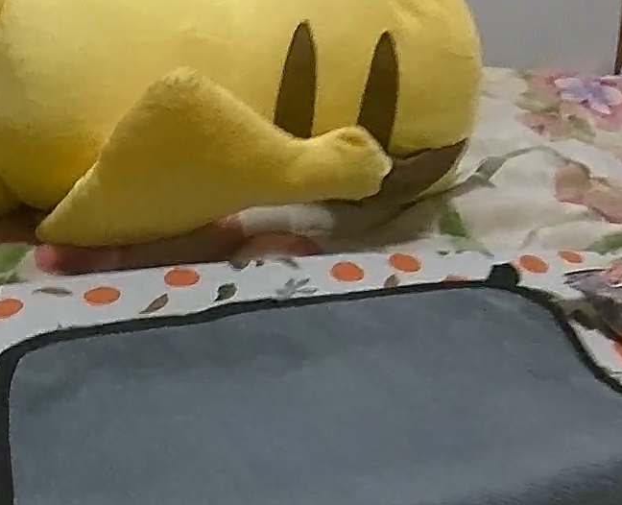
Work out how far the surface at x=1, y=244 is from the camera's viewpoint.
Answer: ~472 millimeters
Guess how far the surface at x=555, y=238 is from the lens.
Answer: ~556 millimeters
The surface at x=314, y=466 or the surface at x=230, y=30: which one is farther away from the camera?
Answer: the surface at x=230, y=30
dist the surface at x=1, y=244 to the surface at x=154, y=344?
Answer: ~201 millimeters
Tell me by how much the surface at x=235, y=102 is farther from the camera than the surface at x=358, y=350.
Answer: ~63 millimeters
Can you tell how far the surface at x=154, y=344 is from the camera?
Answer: ~338 millimeters
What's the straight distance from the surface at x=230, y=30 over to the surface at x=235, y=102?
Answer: ~95 millimeters
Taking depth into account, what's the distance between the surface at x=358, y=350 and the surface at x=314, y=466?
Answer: ~91 millimeters
